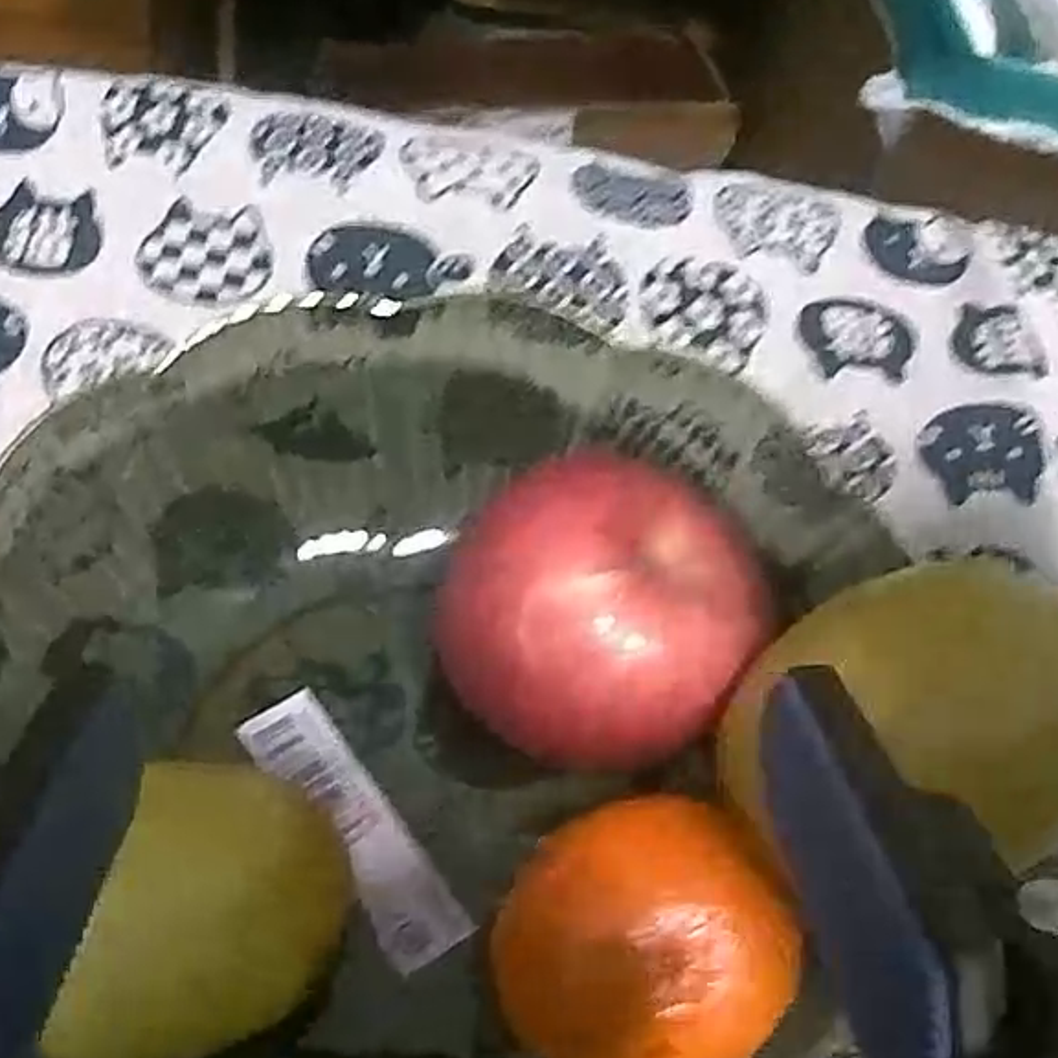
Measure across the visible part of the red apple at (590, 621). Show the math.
Physical size ~ 7.0 cm
Endpoints: (507, 739), (688, 484)
Size in pixels = sqrt((688 - 507)**2 + (739 - 484)**2) = 313 px
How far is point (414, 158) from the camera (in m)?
0.350
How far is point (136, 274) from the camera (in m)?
0.332
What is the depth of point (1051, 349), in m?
0.336
